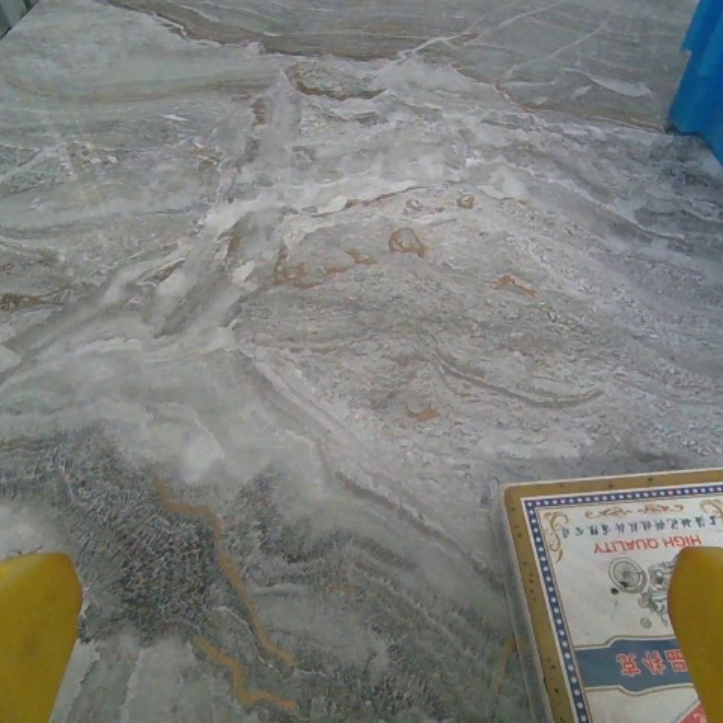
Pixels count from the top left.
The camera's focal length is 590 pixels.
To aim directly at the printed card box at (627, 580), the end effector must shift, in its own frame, down.
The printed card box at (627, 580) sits 0.068 m from the gripper's fingertips.
